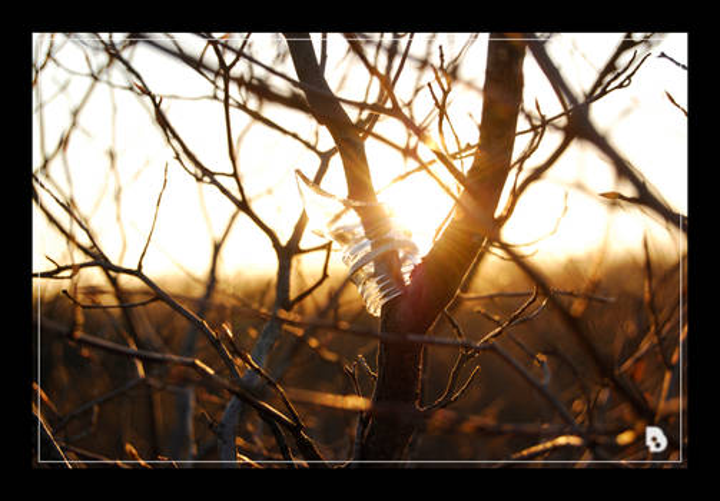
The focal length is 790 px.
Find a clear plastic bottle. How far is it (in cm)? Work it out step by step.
Position in the image: (358, 242)
Edge pixels: (295, 172), (401, 292)
Size in the image = √((401 − 295)² + (292 − 172)²) = 160 px
Actual size ≈ 11.0 cm
Distance from the camera = focal length × actual size / size in the image = 790 × 11.0 / 160 = 54.3 cm
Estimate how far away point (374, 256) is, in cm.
52.2
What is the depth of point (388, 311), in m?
0.523
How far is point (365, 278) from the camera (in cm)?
53.5
